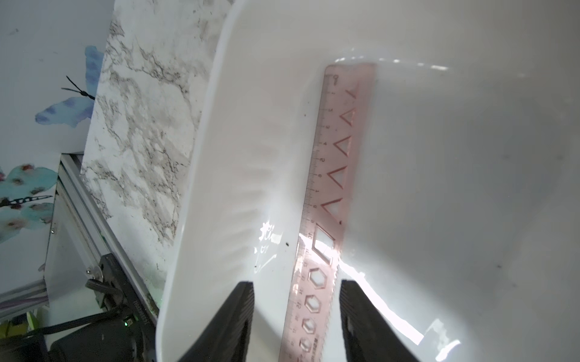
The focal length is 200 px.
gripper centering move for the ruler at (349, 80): 3.3 cm right; 8.3 cm up
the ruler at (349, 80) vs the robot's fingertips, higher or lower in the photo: higher
